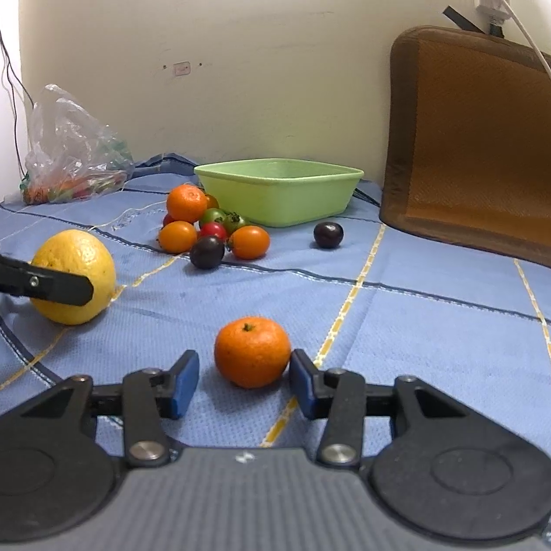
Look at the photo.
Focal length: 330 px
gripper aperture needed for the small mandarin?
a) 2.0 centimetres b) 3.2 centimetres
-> b) 3.2 centimetres
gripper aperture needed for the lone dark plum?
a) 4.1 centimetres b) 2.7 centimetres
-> b) 2.7 centimetres
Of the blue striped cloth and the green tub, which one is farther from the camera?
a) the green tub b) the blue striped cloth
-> a) the green tub
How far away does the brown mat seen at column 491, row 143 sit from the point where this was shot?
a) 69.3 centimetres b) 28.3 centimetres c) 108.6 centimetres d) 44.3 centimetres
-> b) 28.3 centimetres
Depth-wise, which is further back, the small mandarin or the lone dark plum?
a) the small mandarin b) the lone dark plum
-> b) the lone dark plum
